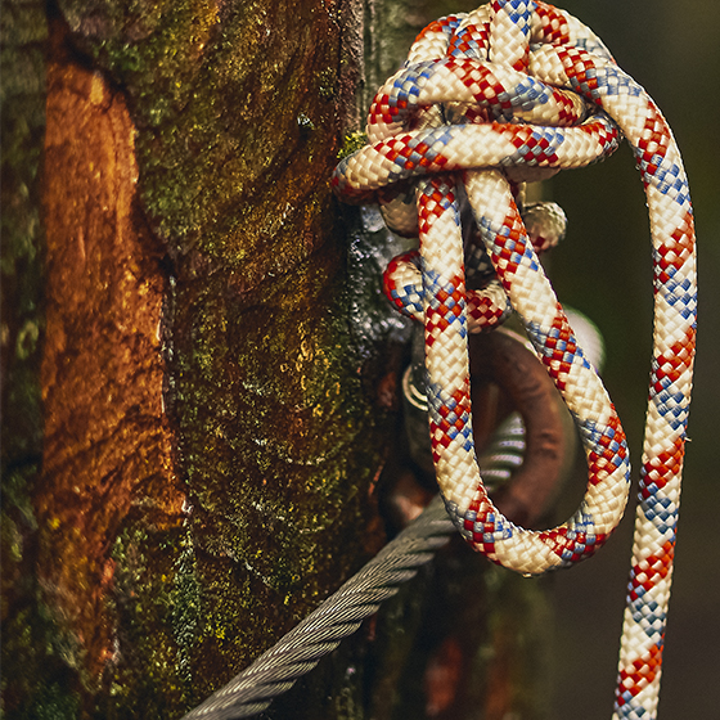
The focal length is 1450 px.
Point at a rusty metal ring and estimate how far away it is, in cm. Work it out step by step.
Position in the image: (491, 404)
Edges: (468, 340), (556, 496)
Span in the image = √((556 - 468)² + (496 - 340)²) = 179 px
Actual span ≈ 5.2 cm
Depth = focal length × actual span / span in the image = 1450 × 5.2 / 179 = 42.1 cm
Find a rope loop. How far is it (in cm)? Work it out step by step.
Position in the image: (487, 169)
Edges: (464, 14), (534, 570)
Span in the image = √((534 - 464)² + (570 - 14)²) = 560 px
Actual span ≈ 14.4 cm
Depth = focal length × actual span / span in the image = 1450 × 14.4 / 560 = 37.3 cm
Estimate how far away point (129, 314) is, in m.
0.356
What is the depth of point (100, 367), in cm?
35.7
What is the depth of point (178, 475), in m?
0.359
